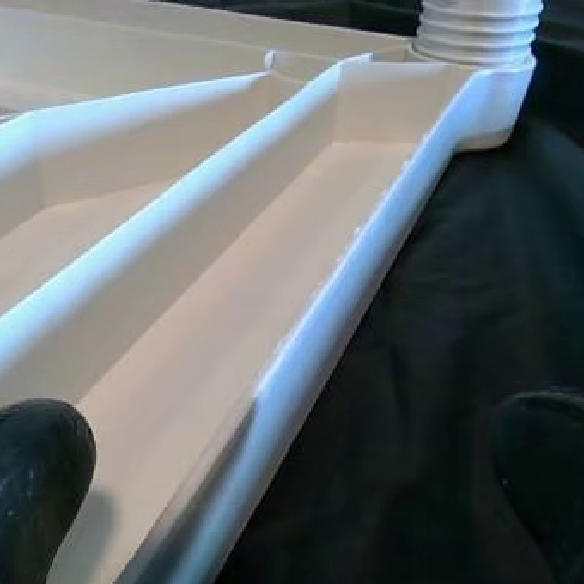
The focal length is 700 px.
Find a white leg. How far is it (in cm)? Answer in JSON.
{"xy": [481, 7], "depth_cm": 26.8}
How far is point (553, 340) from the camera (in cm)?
18.8
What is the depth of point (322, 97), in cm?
25.2
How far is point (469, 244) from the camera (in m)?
0.233
